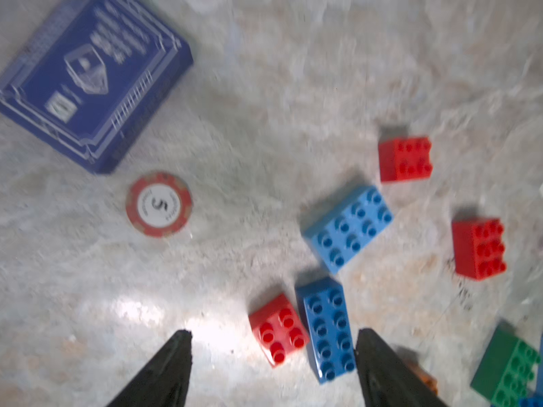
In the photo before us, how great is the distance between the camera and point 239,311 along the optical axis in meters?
0.17

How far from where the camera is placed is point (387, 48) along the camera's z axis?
19.4 centimetres

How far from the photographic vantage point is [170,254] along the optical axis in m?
0.16

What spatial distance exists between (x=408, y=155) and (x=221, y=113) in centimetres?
14.5

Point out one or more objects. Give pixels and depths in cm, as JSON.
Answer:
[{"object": "red poker chip", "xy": [159, 203], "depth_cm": 15.2}, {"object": "red square brick", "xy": [278, 329], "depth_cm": 15.5}, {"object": "dark blue card box", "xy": [89, 81], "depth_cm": 12.6}, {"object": "dark blue oblong brick", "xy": [330, 328], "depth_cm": 16.7}]

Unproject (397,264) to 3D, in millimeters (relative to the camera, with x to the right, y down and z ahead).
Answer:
(113, 51, 202)

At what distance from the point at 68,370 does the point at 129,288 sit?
60 millimetres

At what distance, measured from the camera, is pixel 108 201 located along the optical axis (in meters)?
0.15

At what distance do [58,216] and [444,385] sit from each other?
1.150ft

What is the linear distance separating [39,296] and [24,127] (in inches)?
3.72

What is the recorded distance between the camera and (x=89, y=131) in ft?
0.41

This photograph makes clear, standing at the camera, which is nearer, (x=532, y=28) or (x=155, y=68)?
(x=155, y=68)

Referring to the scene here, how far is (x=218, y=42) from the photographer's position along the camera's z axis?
16.2cm

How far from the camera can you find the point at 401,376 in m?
0.07

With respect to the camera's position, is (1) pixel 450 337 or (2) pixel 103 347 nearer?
(2) pixel 103 347

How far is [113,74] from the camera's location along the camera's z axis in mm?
129

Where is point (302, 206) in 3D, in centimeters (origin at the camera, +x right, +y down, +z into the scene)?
(2.4, 0.2, 17.9)
